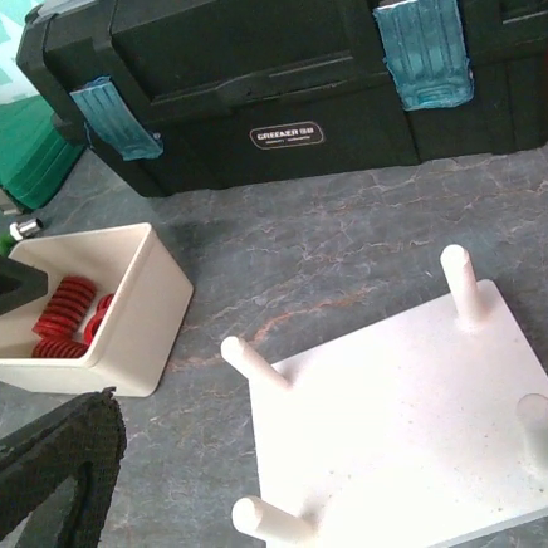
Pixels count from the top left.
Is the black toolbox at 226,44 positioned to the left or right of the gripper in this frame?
left
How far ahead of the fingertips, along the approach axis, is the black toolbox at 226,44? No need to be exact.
25 cm
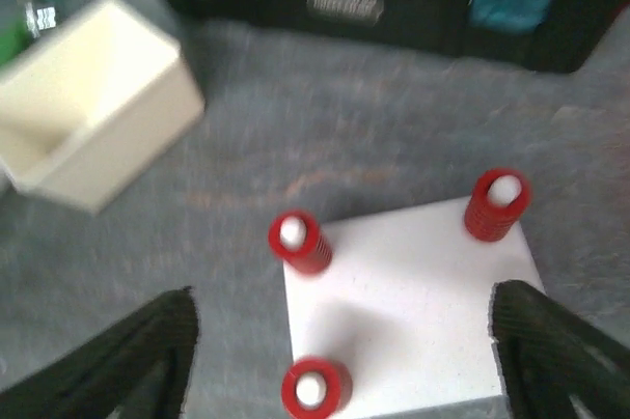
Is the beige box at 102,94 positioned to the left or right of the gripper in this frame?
left
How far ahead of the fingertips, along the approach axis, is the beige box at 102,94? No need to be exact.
28 cm
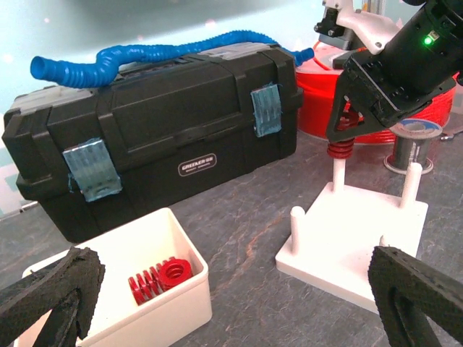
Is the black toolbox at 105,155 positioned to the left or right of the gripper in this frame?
left
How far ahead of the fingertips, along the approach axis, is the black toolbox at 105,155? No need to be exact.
24 cm
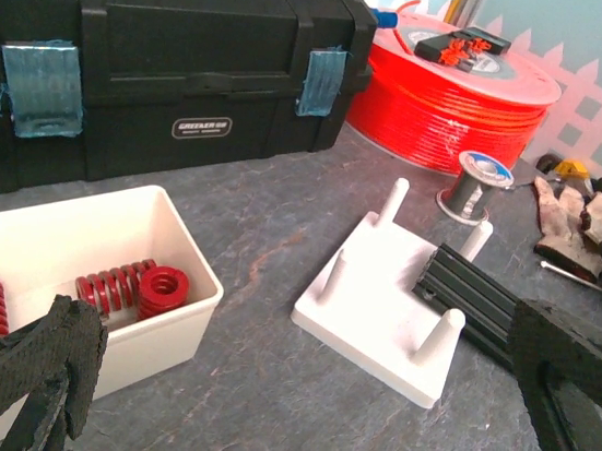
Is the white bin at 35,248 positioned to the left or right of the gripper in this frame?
left
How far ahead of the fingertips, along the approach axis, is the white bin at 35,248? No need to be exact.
16 cm
